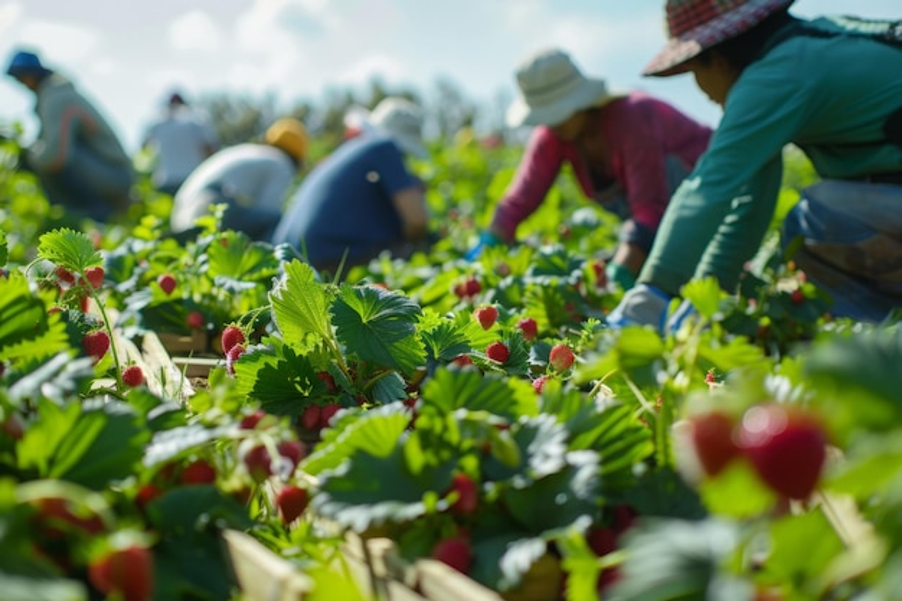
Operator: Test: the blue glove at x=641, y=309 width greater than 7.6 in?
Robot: No.
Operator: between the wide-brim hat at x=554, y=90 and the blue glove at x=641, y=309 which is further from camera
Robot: The farther one is the wide-brim hat.
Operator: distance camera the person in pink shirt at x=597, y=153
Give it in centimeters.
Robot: The depth is 470 cm.
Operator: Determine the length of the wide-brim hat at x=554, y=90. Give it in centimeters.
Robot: About 35 cm, I think.
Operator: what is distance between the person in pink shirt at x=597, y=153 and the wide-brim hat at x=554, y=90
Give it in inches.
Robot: The distance is about 10 in.
